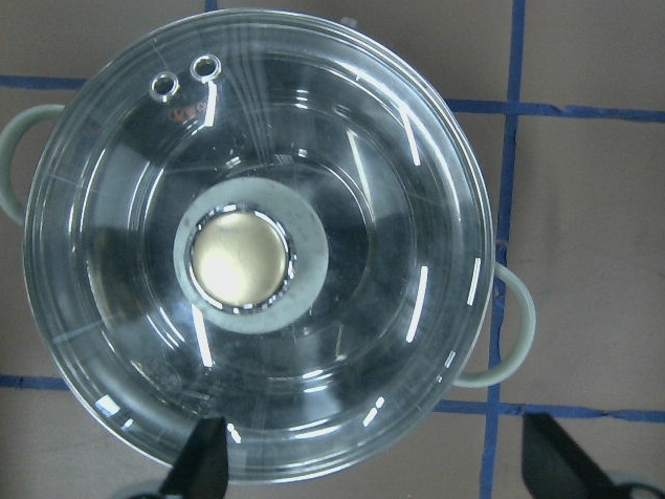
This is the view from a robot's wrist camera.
Quick one: depth of the surface at 169,150 (cm)? Answer: 28.4 centimeters
What distance separates the surface at 465,49 from the camera (cm)? Answer: 37.7 centimeters
Depth to the surface at 95,410, please. [cm] Answer: 25.5 centimeters
